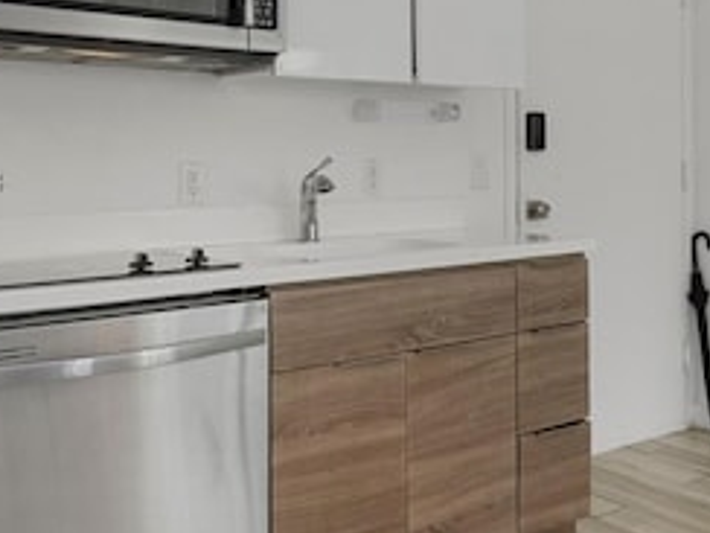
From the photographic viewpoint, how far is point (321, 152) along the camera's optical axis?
318 centimetres

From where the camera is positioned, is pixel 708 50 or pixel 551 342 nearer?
pixel 551 342

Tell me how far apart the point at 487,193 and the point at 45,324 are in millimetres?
1808

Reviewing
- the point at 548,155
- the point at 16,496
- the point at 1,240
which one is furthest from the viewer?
the point at 548,155

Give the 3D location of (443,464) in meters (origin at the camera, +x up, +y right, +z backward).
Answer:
(-0.52, 0.25, -2.75)

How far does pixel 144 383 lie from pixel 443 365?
0.81 m

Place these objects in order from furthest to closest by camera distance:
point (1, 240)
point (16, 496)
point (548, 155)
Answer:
1. point (548, 155)
2. point (1, 240)
3. point (16, 496)

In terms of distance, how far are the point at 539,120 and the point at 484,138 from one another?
10.2 inches

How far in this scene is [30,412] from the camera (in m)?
2.16

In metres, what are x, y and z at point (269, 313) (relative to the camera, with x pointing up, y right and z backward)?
(-0.10, -0.18, -2.43)

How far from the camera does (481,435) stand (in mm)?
2829

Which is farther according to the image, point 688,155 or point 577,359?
point 688,155

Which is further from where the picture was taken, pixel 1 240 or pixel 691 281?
pixel 691 281

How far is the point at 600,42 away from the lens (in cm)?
381

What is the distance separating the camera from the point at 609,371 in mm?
3939

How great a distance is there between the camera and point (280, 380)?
2.46 m

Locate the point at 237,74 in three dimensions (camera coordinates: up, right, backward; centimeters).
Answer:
(54, -32, -291)

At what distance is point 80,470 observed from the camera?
2.22 meters

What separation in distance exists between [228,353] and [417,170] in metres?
1.24

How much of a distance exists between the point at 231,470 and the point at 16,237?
0.82 metres

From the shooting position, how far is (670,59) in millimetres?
4021

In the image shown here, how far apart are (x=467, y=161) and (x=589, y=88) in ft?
2.22

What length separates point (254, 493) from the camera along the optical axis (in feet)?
8.01
